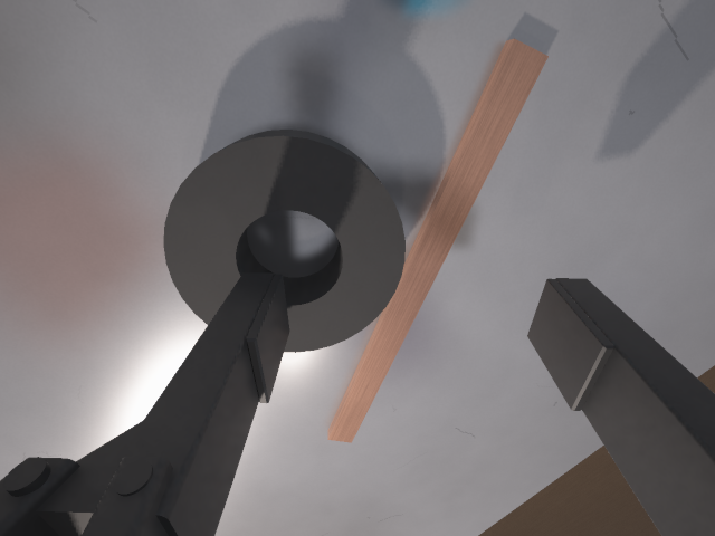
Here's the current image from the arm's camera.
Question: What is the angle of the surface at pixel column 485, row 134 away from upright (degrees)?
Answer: 90

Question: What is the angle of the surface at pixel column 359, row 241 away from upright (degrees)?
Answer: 90

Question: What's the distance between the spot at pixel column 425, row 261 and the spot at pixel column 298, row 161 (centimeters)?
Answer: 6

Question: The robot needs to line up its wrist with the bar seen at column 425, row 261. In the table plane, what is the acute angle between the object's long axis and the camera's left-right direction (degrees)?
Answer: 70

